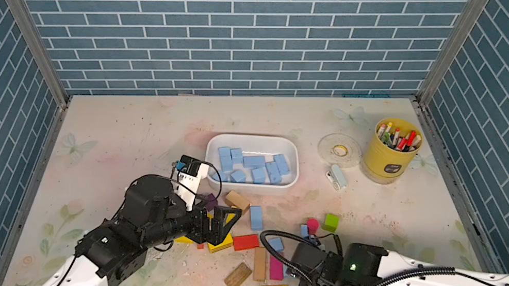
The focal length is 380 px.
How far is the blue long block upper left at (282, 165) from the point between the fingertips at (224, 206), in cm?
34.8
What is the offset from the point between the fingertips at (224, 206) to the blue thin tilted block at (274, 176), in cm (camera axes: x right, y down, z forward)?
13.3, -2.7, 28.2
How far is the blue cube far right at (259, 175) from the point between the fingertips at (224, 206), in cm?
29.4
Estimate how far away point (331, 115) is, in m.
1.204
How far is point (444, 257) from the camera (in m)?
0.909
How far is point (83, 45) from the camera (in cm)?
111.8
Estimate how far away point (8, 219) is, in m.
0.975
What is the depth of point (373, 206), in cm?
99.5
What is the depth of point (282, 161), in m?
1.066
